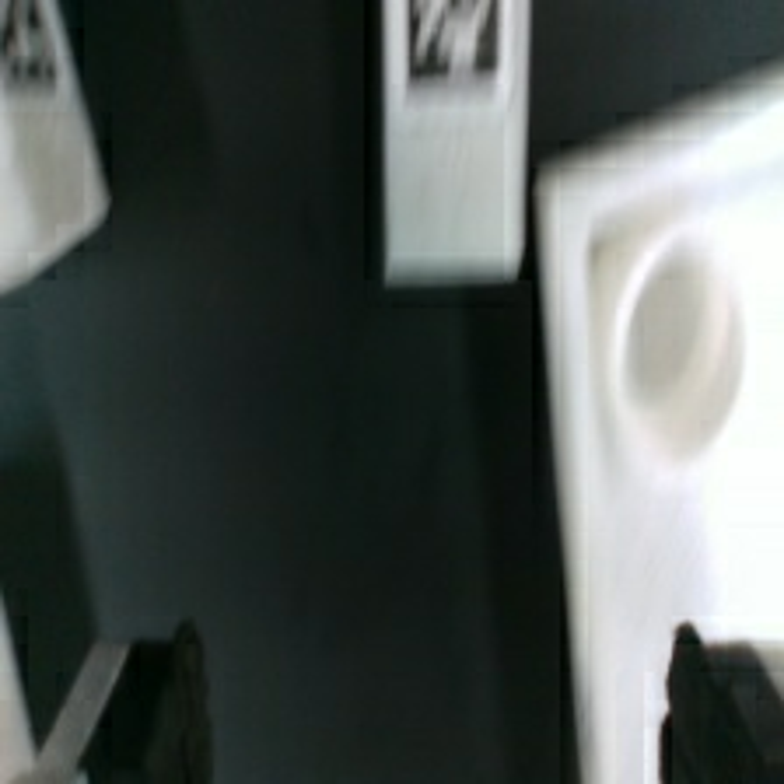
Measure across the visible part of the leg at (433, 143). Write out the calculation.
True span ≈ 3.2 cm
Edges: (383, 143), (526, 143)
Apparent span = 526 - 383 = 143 px
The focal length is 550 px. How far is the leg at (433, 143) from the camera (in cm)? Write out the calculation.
Depth = focal length * true span / apparent span = 550 * 3.2 / 143 = 12.3 cm
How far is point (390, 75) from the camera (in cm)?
12.3
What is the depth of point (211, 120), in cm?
15.7
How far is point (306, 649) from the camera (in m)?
0.179
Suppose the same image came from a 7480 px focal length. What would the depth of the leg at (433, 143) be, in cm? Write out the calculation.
Depth = focal length * true span / apparent span = 7480 * 3.2 / 143 = 167.4 cm
